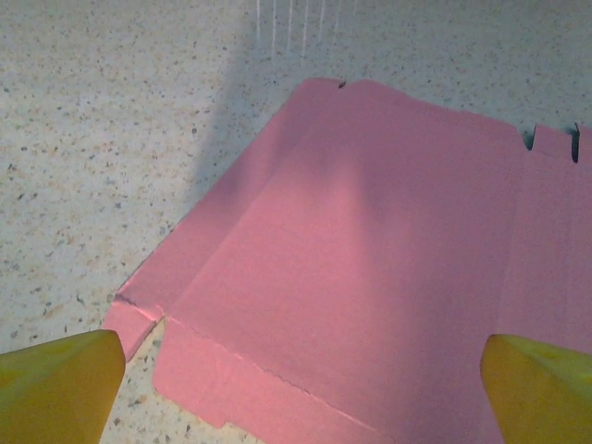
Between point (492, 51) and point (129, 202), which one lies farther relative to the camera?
point (492, 51)

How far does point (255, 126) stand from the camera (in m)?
0.238

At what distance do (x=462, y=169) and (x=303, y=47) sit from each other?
0.560ft

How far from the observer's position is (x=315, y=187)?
0.208 m

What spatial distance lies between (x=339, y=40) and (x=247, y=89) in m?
0.110

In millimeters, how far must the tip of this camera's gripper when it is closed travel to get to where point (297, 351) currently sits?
61

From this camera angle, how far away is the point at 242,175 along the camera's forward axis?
0.210 meters

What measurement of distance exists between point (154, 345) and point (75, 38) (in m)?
0.275

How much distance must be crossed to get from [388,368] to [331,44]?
268mm

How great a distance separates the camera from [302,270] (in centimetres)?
17.4

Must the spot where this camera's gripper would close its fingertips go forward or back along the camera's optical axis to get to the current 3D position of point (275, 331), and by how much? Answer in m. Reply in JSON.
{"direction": "forward", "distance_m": 0.062}

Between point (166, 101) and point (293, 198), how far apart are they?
12.2cm

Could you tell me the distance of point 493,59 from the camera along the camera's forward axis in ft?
1.029

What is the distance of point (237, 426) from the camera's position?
133mm

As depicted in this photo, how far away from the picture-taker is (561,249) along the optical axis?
0.629 ft

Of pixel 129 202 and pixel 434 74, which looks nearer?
pixel 129 202

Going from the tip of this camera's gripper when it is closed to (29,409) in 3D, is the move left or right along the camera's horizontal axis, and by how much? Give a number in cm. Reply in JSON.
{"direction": "left", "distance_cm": 4.9}

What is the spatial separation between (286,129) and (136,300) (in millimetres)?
139

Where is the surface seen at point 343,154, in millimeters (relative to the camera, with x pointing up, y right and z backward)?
(42, 30, -226)

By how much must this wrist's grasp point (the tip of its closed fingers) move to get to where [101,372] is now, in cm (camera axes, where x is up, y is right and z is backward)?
(-0.2, -4.8, 0.8)

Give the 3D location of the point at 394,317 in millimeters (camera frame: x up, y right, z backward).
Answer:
(-44, 45, -163)

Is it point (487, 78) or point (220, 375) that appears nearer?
point (220, 375)

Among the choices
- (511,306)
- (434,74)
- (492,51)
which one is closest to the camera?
(511,306)

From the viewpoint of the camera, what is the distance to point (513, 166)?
0.230 m

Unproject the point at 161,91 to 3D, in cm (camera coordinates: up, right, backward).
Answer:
(9.3, -9.6, -25.4)

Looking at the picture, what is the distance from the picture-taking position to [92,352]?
0.082m

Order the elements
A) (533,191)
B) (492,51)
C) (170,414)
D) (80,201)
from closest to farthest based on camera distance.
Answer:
(170,414) → (80,201) → (533,191) → (492,51)
